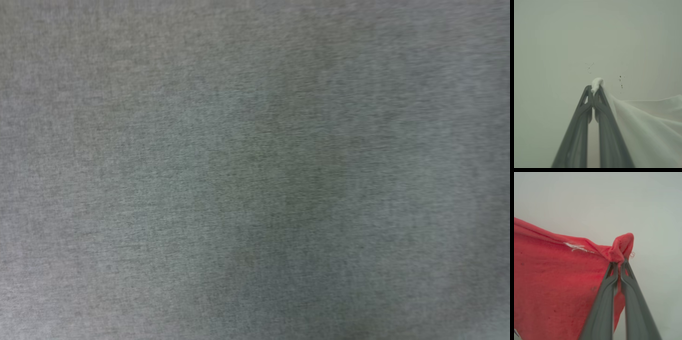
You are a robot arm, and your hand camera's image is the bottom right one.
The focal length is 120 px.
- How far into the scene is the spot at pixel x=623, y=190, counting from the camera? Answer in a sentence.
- The spot at pixel x=623, y=190 sits 9.2 in from the camera.
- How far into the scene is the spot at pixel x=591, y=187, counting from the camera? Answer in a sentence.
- The spot at pixel x=591, y=187 sits 9.8 in from the camera.
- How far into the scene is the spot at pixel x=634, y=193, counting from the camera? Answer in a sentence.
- The spot at pixel x=634, y=193 sits 9.1 in from the camera.
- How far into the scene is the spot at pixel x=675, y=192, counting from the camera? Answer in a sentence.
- The spot at pixel x=675, y=192 sits 8.2 in from the camera.
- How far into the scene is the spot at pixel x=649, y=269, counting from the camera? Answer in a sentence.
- The spot at pixel x=649, y=269 sits 10.6 in from the camera.
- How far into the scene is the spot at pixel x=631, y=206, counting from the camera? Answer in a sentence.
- The spot at pixel x=631, y=206 sits 9.4 in from the camera.
